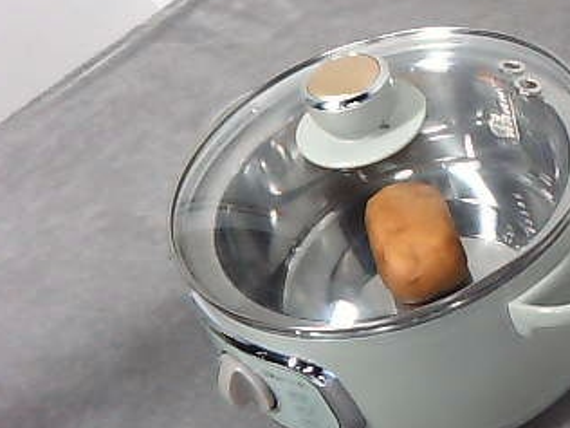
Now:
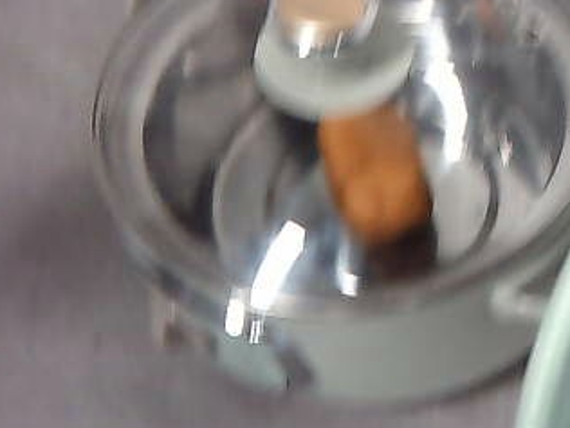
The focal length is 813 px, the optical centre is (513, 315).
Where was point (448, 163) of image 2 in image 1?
[485, 244]
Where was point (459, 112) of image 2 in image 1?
[488, 201]
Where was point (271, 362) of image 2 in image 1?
[321, 402]
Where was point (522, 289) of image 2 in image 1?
[538, 302]
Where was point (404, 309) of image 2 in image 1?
[427, 323]
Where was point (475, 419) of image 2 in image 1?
out of view
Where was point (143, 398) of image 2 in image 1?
out of view
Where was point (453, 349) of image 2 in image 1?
[486, 372]
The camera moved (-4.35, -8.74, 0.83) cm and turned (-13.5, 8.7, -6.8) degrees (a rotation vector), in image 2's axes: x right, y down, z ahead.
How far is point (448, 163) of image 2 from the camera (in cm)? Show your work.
Match in image 1: (485, 244)
Lens distortion: small
Without the rotation = (485, 244) rotated by (13.5, -8.7, 6.8) degrees = (376, 29)
Shift in y = 29 - 163 = -134 px
Pixels from centre = 29 - 315 = -286 px
Depth = (focal length * move down - pixels from centre * move ahead) / shift = (813 * (-8.74) - (-286) * 0.83) / (-134) = (-7105.62 - (-237.38)) / (-134) = -6868.24 / (-134) = 51.3 cm
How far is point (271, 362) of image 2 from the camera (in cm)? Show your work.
Match in image 1: (321, 402)
Lens distortion: small
Without the rotation = (321, 402) rotated by (13.5, -8.7, 6.8) degrees = (185, 177)
Shift in y = 177 - 362 = -185 px
Pixels from centre = 177 - 315 = -138 px
Depth = (focal length * move down - pixels from centre * move ahead) / shift = (813 * (-8.74) - (-138) * 0.83) / (-185) = (-7105.62 - (-114.54)) / (-185) = -6991.08 / (-185) = 37.8 cm
